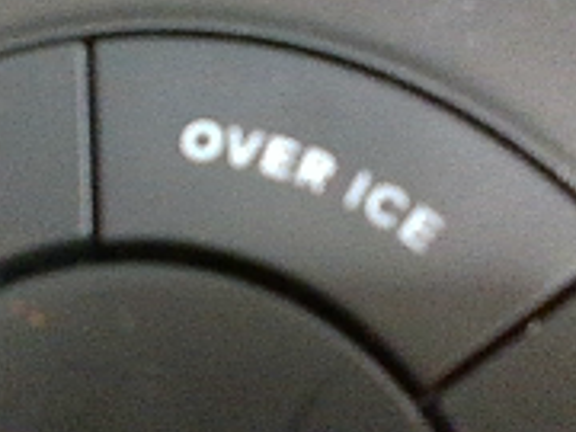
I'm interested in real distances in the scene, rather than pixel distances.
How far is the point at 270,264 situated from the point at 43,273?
13 mm

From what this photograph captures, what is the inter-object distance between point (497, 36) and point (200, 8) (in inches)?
0.70

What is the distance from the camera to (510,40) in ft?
0.19

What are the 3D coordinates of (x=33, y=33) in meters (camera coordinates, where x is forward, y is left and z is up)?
(0.059, 0.016, 0.011)

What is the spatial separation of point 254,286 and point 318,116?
0.034 feet

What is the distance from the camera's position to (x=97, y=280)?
0.05 m

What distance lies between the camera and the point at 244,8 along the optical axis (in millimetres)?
59

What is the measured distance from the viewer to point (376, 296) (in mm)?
53

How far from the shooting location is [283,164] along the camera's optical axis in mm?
55

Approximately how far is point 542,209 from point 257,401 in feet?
0.06

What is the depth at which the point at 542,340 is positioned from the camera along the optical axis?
5.2cm

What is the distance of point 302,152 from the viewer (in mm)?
55

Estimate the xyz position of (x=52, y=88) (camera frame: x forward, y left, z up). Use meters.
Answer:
(0.058, 0.014, 0.008)

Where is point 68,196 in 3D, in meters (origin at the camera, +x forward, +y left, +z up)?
(0.055, 0.013, 0.001)

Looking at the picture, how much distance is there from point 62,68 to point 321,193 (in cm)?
1.8

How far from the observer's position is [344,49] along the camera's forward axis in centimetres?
5.8

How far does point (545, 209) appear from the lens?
0.05 metres
